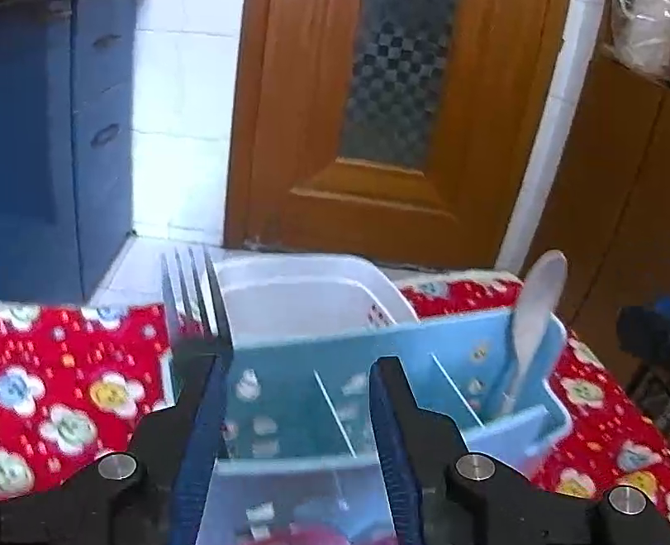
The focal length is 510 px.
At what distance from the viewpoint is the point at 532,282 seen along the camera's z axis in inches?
9.24

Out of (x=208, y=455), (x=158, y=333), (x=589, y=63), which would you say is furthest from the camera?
(x=589, y=63)

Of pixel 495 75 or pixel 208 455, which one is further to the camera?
pixel 495 75

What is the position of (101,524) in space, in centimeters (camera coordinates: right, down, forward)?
(-3.3, 3.7, 6.2)

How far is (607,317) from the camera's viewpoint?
102.2 cm

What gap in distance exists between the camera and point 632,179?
3.156 ft

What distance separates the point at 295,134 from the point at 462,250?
0.64 m

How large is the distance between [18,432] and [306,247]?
130.7cm

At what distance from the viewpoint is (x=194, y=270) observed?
0.19m

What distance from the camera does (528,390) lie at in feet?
0.87

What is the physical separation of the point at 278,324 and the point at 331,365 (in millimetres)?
153

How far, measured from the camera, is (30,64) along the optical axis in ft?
2.28

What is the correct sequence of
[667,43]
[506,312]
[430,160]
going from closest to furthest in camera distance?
[506,312]
[667,43]
[430,160]

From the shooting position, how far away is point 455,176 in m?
1.45

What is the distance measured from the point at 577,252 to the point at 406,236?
1.802 ft

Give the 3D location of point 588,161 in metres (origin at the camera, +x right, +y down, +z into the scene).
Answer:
(0.636, -0.264, 1.140)

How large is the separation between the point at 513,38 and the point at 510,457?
1.31 meters

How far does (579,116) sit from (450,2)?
45.2cm

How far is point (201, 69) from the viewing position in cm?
126.3

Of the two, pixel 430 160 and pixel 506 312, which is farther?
pixel 430 160

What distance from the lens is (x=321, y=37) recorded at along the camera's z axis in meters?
1.23

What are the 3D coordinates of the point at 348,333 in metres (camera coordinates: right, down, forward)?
(0.006, 0.027, 0.222)
